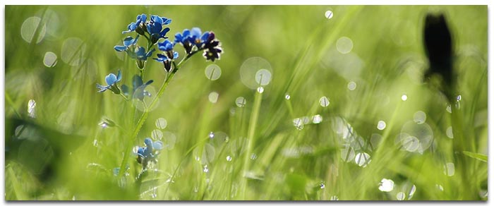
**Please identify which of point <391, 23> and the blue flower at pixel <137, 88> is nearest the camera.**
the blue flower at pixel <137, 88>

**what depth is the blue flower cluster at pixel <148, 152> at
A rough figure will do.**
roughly 292 mm

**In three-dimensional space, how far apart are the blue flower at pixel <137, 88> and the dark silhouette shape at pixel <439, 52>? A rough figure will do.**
roughly 97 mm

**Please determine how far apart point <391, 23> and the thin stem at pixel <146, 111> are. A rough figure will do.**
roughly 167 mm

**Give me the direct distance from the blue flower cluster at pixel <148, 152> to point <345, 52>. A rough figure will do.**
roughly 148 mm

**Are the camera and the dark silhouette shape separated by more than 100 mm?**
yes

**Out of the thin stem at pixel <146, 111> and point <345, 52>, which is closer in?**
the thin stem at pixel <146, 111>

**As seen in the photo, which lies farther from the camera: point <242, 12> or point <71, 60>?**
point <242, 12>

